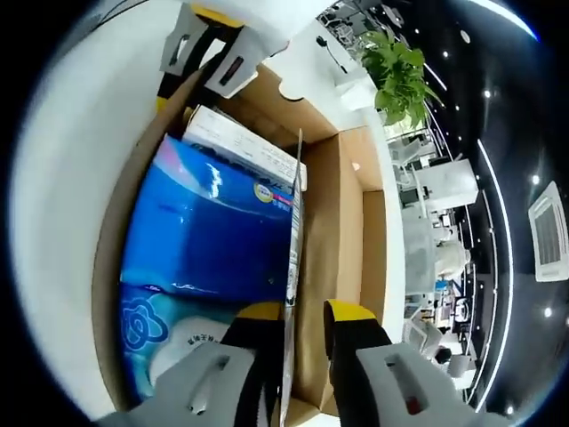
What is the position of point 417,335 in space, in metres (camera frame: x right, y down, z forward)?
(1.369, 1.343, 1.478)

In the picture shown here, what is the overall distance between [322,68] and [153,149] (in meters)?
0.636

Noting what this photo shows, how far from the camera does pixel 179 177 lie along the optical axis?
93mm

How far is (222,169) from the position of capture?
0.390ft

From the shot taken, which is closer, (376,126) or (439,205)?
(376,126)

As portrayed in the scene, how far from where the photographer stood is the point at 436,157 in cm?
385.0

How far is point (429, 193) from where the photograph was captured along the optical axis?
3.805 meters

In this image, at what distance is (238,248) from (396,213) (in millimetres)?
787

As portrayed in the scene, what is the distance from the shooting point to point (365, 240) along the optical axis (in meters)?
0.283

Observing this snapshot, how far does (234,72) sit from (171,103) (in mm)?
50

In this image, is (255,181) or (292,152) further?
(292,152)

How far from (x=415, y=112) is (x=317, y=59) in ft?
1.239

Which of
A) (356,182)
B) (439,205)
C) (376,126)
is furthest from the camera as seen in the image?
(439,205)

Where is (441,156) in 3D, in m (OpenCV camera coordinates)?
(3.922, -1.656, 3.767)

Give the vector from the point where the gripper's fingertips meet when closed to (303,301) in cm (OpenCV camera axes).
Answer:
(-0.5, 1.6, 2.1)

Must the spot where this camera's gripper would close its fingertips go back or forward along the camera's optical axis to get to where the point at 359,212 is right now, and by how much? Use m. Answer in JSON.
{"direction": "forward", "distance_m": 0.139}

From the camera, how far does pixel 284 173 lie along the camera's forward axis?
155mm

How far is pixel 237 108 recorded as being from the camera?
0.162m

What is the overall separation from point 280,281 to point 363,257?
0.184m

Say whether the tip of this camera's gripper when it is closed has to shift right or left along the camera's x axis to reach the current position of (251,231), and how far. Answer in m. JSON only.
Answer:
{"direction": "left", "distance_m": 0.042}

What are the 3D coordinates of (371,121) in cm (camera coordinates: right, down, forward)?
(35.7, -45.8, 76.4)

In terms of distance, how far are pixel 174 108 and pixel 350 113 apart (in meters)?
0.601

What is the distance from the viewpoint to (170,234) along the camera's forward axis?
0.283 ft

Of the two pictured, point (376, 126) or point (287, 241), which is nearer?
point (287, 241)

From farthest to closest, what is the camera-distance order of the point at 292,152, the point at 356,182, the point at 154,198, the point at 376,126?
the point at 376,126 → the point at 356,182 → the point at 292,152 → the point at 154,198

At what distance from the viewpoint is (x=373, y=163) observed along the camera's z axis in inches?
9.70

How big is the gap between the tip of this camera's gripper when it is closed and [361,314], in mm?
48
